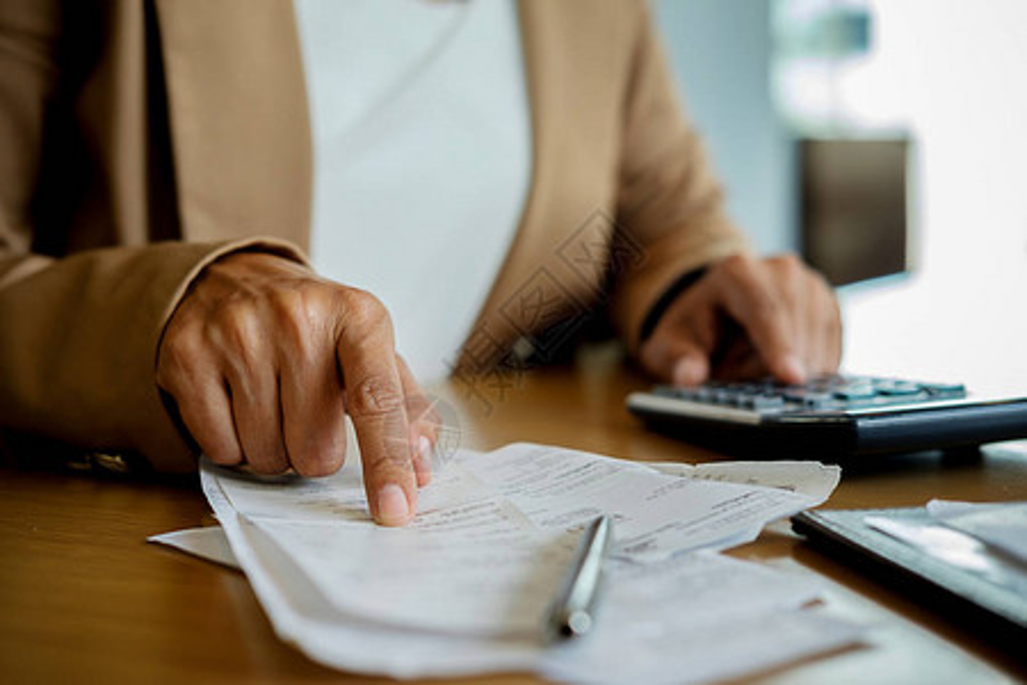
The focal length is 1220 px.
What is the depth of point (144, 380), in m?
0.756
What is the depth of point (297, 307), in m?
0.696
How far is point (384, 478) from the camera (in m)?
0.647
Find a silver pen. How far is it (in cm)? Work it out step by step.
Location: (580, 585)
Edge pixels: (555, 640), (605, 517)
Size in pixels = sqrt((605 - 555)**2 + (640 - 517)**2) = 133 px
True size ~ 5.5 cm
Distance = focal length * true size / size in pixels = 1220 * 5.5 / 133 = 50.5 cm
